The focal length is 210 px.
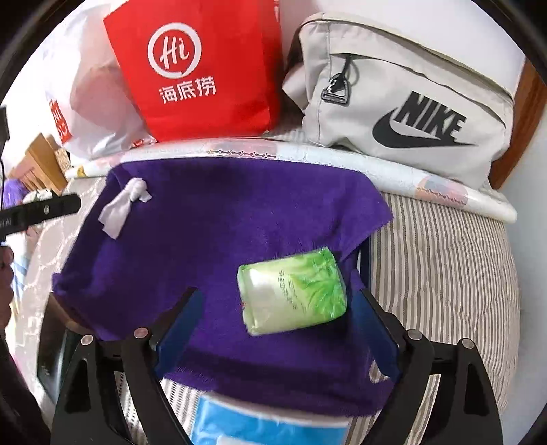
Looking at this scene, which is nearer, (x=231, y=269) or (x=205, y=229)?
(x=231, y=269)

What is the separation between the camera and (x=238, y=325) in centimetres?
15.9

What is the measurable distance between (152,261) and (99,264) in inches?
3.71

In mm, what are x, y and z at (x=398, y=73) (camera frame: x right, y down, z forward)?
(127, -169, 146)

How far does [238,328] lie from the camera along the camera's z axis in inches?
6.20

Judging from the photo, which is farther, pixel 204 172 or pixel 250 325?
pixel 204 172

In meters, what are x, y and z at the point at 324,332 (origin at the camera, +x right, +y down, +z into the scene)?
(0.037, 0.078, 0.150)

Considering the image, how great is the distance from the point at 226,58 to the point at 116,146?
249mm

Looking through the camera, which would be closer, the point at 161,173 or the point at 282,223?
the point at 282,223

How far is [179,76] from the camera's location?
198 mm

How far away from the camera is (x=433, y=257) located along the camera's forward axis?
0.600ft

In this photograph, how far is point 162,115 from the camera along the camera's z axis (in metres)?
0.260

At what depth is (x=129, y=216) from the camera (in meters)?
0.226

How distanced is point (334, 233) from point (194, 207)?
0.502ft

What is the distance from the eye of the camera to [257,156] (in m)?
0.214

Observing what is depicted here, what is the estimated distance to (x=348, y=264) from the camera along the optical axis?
161 millimetres

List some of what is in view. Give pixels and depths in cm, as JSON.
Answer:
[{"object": "striped bed", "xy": [444, 257], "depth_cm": 18.1}, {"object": "green tissue pack", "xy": [294, 291], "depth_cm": 14.8}]

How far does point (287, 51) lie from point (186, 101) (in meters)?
0.166
